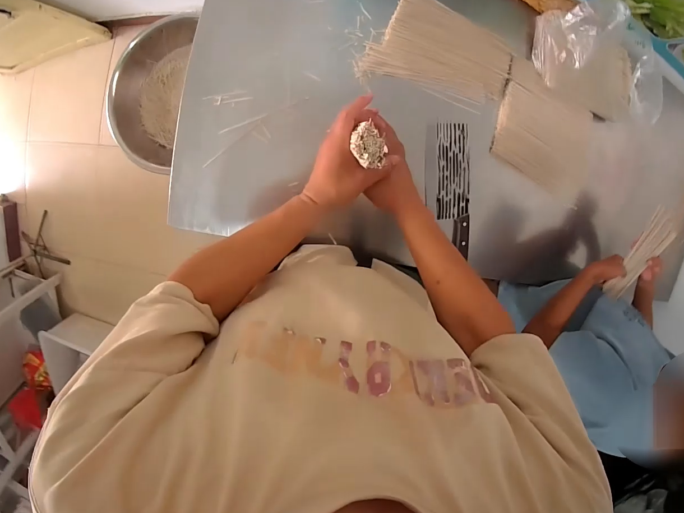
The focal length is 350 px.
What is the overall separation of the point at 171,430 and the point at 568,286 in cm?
72.2

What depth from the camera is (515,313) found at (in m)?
0.764

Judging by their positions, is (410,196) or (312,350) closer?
(312,350)

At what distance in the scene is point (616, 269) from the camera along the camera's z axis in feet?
1.956

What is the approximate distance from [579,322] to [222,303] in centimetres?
67.2

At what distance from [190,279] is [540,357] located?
0.432 m

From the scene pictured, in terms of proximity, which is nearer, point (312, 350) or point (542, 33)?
point (312, 350)

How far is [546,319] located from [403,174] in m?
0.405

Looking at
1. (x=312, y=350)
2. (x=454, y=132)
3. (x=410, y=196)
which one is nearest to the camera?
(x=312, y=350)

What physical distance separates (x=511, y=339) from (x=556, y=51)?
54.5 centimetres

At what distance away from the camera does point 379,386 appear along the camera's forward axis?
27.9cm

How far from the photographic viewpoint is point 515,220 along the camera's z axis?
4.115ft

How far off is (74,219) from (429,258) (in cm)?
170.3

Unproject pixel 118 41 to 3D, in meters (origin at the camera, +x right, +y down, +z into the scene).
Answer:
(-1.043, -0.980, 1.117)

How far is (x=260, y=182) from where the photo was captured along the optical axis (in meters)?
0.652

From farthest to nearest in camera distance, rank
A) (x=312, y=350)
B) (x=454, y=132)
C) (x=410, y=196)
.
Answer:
1. (x=454, y=132)
2. (x=410, y=196)
3. (x=312, y=350)

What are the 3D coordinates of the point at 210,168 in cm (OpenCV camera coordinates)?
(-26.3, -17.3, 63.8)

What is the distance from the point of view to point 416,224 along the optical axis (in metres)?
0.472

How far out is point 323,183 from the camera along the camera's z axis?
0.440 meters

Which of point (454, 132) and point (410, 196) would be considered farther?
point (454, 132)

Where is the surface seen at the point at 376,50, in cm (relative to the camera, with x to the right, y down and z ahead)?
(6.6, -38.8, 56.7)

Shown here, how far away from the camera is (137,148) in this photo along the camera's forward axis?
128.1 cm

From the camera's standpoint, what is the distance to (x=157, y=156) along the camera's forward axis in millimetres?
1312
